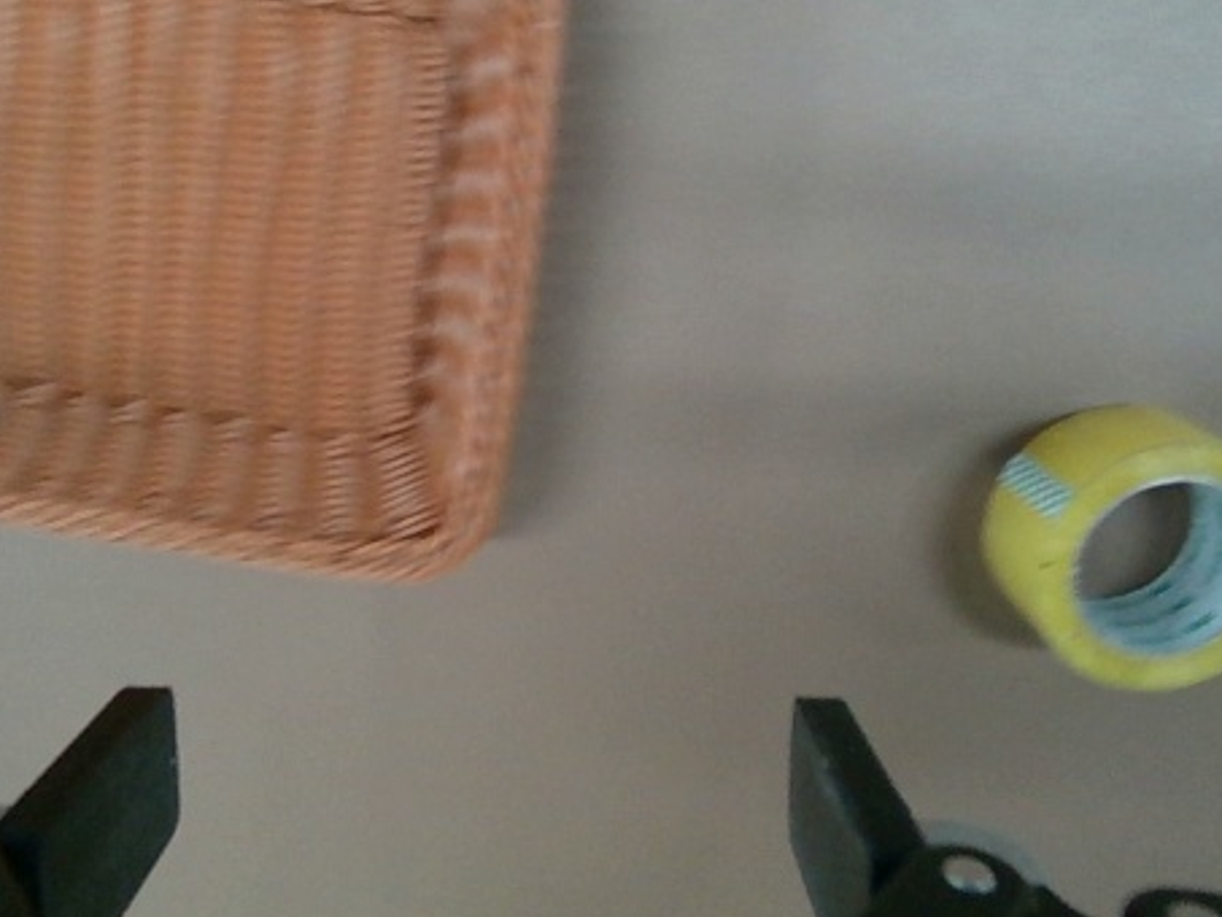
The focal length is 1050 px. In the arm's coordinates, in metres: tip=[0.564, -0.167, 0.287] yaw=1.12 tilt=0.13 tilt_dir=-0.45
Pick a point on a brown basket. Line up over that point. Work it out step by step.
Brown basket: at (114, 171)
Going straight down, the gripper lands at: (526, 357)
Offset right in the image ≈ -0.164 m
Offset up in the image ≈ 0.080 m
Image right, in the arm's axes = (cos(yaw), sin(yaw)) = (cos(1.12), sin(1.12)) = (0.436, 0.900)
Image up, in the arm's axes = (-sin(yaw), cos(yaw)) = (-0.900, 0.436)
Move = offset right × image right + offset up × image up = -0.164 × (0.436, 0.900) + 0.080 × (-0.900, 0.436) = (-0.144, -0.113) m
Goal = tip + move = (0.564, -0.167) + (-0.144, -0.113) = (0.420, -0.280) m
Length of the move = √((-0.144)² + (-0.113)²) = 0.183 m
Lined up before moving (within 0.02 m)? 0.183 ≥ 0.02, so no
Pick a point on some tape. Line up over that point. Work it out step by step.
Tape: at (1193, 621)
Going straight down, the gripper lands at: (526, 357)
Offset right in the image ≈ 0.276 m
Offset up in the image ≈ -0.111 m
Image right, in the arm's axes = (cos(yaw), sin(yaw)) = (cos(1.12), sin(1.12)) = (0.436, 0.900)
Image up, in the arm's axes = (-sin(yaw), cos(yaw)) = (-0.900, 0.436)
Move = offset right × image right + offset up × image up = 0.276 × (0.436, 0.900) + (-0.111) × (-0.900, 0.436) = (0.220, 0.200) m
Goal = tip + move = (0.564, -0.167) + (0.220, 0.200) = (0.784, 0.033) m
Length of the move = √(0.220² + 0.200²) = 0.297 m
Lined up before moving (within 0.02 m)? 0.297 ≥ 0.02, so no
